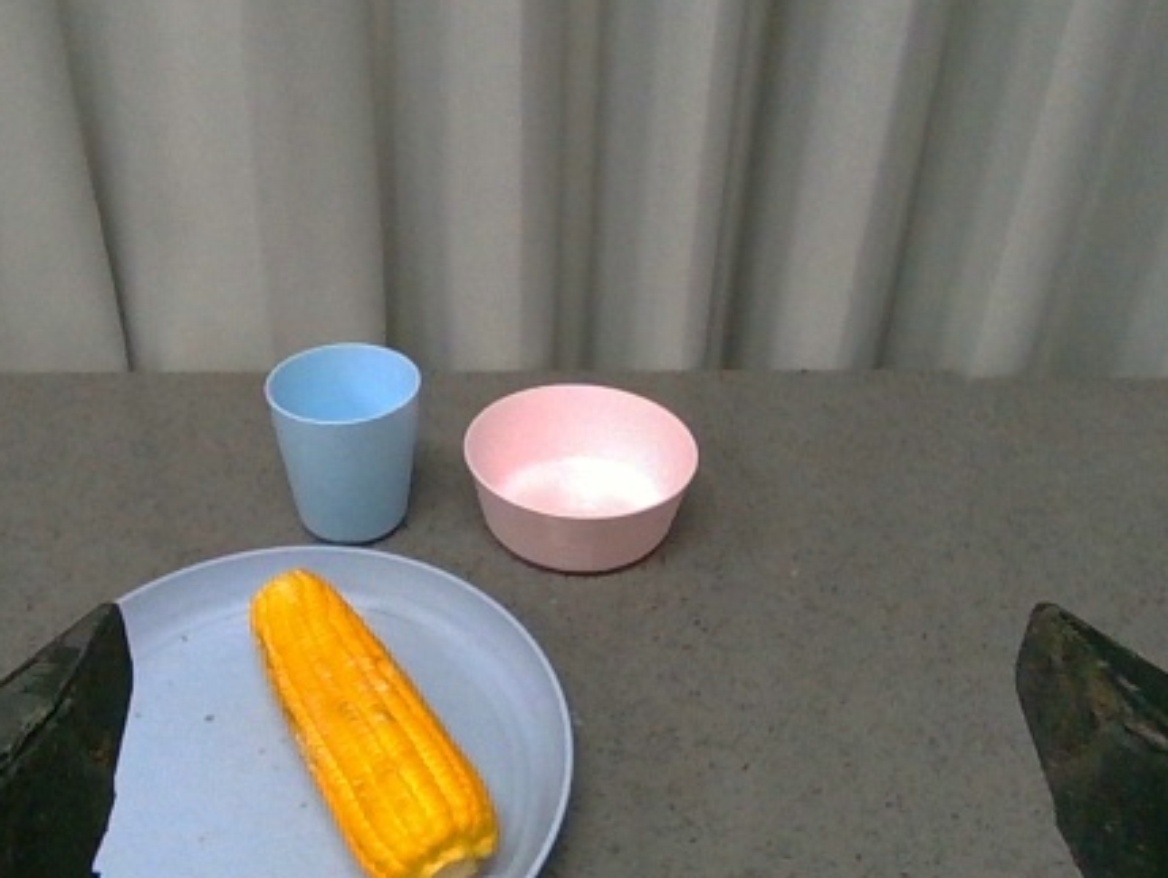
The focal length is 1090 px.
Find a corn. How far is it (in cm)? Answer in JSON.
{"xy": [411, 803], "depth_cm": 36.5}
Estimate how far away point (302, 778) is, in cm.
42.6
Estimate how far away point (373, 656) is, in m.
0.42
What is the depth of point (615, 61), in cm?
65.3
